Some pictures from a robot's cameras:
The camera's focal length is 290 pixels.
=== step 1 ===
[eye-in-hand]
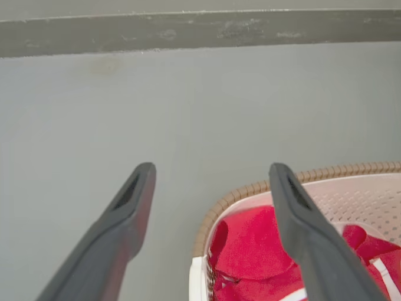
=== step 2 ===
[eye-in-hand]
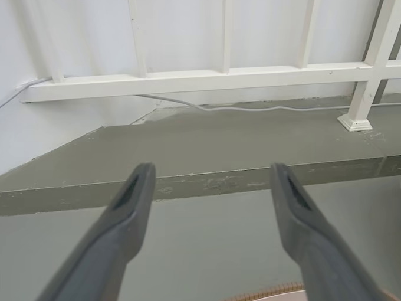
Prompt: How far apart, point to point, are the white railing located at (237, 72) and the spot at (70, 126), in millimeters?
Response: 462 mm.

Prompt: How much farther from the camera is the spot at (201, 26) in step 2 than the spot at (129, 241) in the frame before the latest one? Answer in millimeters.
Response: 762 mm.

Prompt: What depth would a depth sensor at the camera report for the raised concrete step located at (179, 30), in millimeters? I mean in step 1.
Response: 506 mm.

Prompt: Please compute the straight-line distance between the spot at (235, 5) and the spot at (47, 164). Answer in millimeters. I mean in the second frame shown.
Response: 662 mm.

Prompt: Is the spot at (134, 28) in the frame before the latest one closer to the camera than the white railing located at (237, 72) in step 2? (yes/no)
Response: Yes.

